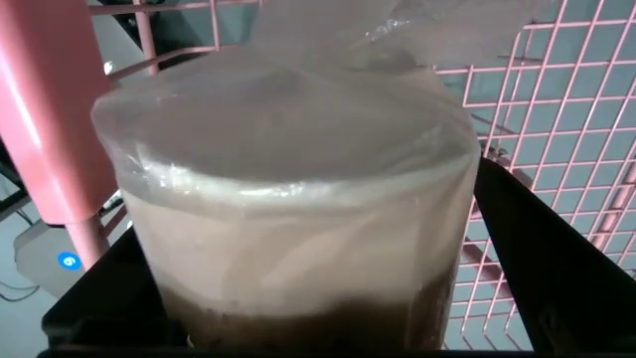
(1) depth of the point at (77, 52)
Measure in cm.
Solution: 8.2
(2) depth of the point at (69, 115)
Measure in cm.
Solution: 7.8
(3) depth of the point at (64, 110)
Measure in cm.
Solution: 7.7
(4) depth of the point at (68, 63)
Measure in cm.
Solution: 7.9
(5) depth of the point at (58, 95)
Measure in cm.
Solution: 7.6
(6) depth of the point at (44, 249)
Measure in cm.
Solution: 70.0
